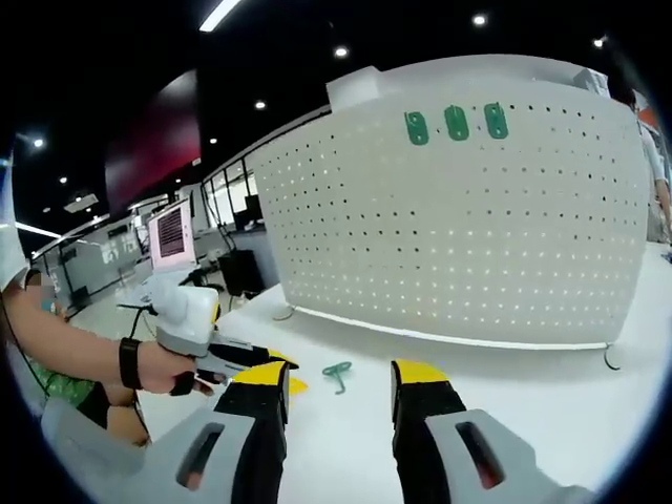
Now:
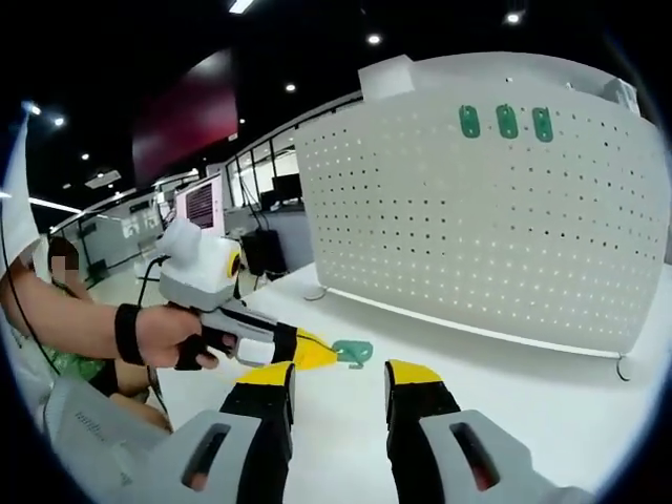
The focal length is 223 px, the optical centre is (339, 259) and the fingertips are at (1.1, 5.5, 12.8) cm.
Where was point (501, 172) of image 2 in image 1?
[454, 177]
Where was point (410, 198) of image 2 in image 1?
[371, 212]
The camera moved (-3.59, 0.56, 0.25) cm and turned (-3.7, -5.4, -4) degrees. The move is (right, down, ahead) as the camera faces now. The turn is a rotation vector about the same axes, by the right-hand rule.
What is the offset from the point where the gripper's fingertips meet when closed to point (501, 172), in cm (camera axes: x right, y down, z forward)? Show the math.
In image 1: (454, 177)
Lens distortion: too large to triangulate
Estimated depth ~ 20.7 cm
Right of the camera ~ 20.2 cm
Down from the camera ~ -10.9 cm
From the fingertips = (right, down, depth) - fingertips = (20.2, -10.9, 20.7) - (1.1, 5.5, 12.8) = (19.1, -16.4, 7.9) cm
Between the fingers? no
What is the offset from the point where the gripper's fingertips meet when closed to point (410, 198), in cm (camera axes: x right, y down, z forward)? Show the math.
In image 1: (371, 212)
Lens distortion: too large to triangulate
Estimated depth ~ 31.1 cm
Right of the camera ~ 10.5 cm
Down from the camera ~ -9.1 cm
From the fingertips = (right, down, depth) - fingertips = (10.5, -9.1, 31.1) - (1.1, 5.5, 12.8) = (9.4, -14.6, 18.3) cm
Between the fingers? no
